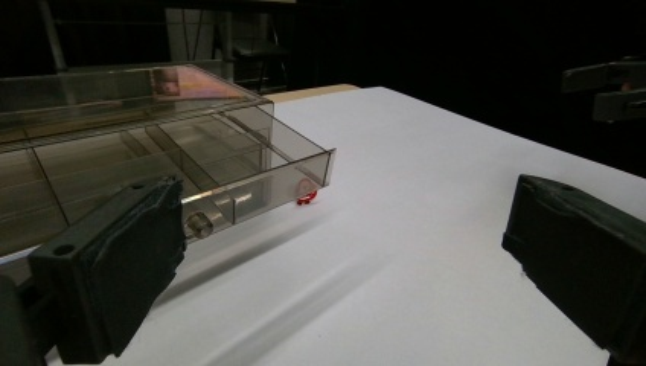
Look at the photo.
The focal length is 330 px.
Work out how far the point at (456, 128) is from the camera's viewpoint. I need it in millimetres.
578 millimetres
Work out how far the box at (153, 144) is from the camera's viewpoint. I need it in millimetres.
217 millimetres
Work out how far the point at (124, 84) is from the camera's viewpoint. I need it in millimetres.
284 millimetres
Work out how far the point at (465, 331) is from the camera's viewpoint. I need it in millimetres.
227 millimetres
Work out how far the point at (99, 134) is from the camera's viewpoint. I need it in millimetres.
195 millimetres
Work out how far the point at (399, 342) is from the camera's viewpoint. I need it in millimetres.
214 millimetres
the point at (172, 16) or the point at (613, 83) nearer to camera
The point at (613, 83)
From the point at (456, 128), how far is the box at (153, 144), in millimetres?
505 millimetres
